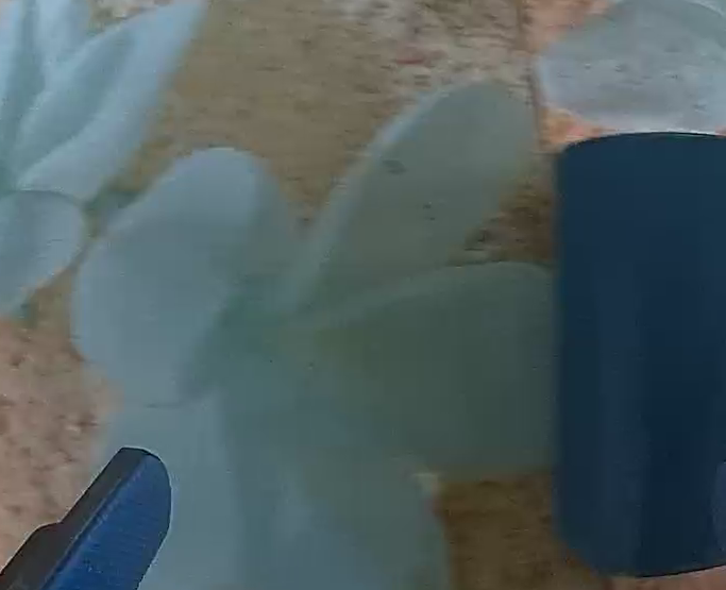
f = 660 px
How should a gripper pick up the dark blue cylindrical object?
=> Grip gently around its sides
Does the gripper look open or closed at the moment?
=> It looks open, as the one visible finger sits off at the edge of the view with nothing pressed against it.
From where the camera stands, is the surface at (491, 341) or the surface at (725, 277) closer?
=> the surface at (725, 277)
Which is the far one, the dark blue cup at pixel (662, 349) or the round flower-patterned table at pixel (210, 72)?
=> the round flower-patterned table
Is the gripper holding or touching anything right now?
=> No, the visible gripper finger isn't holding or touching any object.
